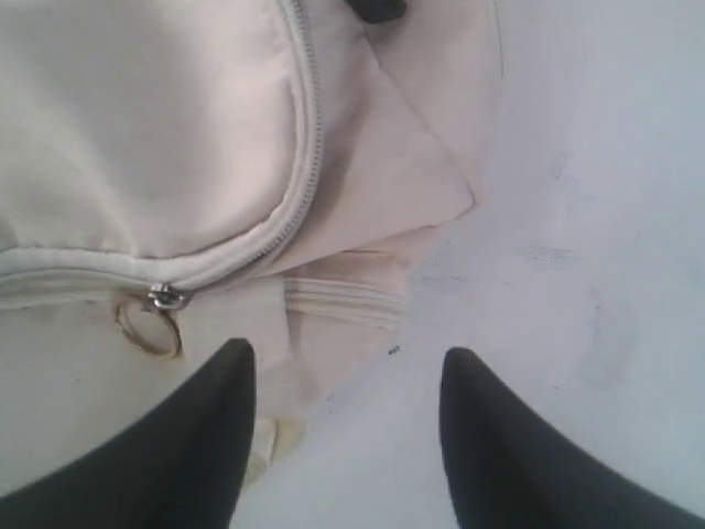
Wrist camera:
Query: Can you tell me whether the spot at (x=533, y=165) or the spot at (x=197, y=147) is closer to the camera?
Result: spot at (x=197, y=147)
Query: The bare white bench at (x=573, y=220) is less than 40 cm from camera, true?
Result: Yes.
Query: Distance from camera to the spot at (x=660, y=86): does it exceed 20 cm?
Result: Yes.
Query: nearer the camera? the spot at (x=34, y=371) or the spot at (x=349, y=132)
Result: spot at (x=349, y=132)
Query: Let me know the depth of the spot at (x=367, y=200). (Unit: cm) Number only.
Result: 16.3
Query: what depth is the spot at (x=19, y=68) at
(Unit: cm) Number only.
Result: 16.7
